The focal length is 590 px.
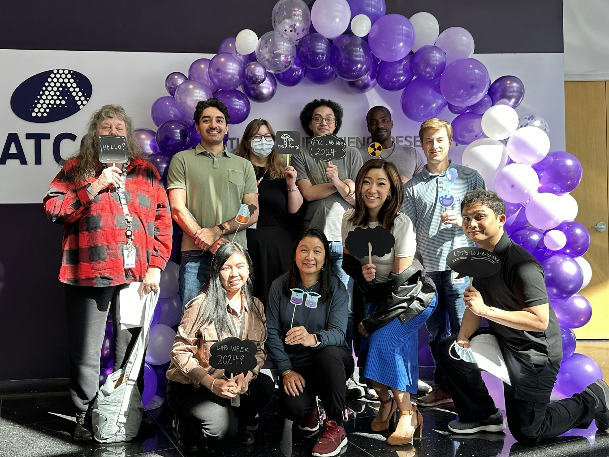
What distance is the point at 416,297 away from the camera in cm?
277

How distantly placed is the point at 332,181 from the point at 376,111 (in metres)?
0.70

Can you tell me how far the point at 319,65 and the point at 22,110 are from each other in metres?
1.97

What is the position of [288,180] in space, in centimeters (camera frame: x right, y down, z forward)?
(-9, -27, 335)

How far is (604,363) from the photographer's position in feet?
13.7

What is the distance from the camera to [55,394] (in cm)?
379

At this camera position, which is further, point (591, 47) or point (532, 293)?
point (591, 47)

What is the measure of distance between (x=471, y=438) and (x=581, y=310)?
1.18 m

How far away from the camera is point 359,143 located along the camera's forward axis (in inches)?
160

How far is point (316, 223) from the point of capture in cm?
346

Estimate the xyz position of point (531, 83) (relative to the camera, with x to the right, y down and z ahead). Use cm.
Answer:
(165, -105, 426)

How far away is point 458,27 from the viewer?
3867mm

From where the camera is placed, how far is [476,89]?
137 inches

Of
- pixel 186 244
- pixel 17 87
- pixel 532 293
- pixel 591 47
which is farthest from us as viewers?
pixel 591 47

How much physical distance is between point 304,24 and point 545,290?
208 centimetres

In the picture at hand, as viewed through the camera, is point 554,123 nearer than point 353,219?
No

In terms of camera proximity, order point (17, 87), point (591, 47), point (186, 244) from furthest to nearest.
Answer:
point (591, 47) → point (17, 87) → point (186, 244)

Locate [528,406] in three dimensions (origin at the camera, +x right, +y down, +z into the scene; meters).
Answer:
(1.01, 0.80, 2.63)

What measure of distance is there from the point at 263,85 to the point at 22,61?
1.63 m

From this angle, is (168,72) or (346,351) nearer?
(346,351)

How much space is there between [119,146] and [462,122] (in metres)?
2.16

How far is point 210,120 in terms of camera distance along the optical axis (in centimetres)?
322

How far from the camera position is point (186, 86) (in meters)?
3.46
